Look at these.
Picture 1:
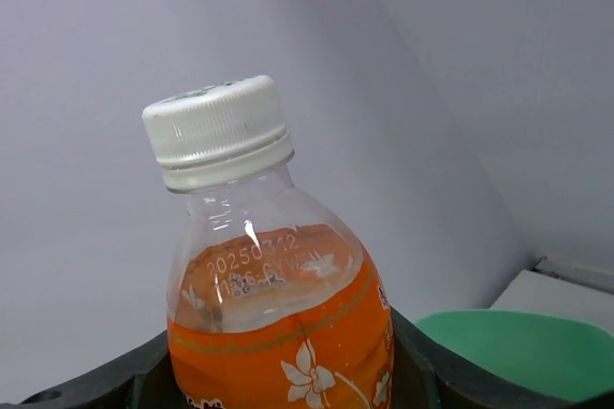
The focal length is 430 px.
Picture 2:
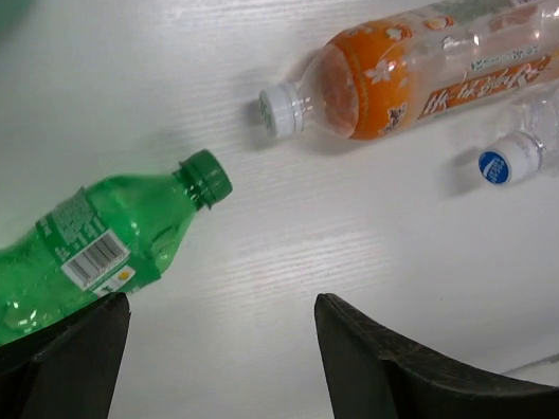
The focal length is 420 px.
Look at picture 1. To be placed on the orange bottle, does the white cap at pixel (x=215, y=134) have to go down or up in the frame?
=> down
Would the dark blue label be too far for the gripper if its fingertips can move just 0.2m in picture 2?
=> Yes.
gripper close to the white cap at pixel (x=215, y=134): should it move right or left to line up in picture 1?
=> left
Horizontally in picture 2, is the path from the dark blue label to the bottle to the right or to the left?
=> left
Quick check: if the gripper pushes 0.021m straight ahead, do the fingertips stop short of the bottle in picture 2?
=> Yes.
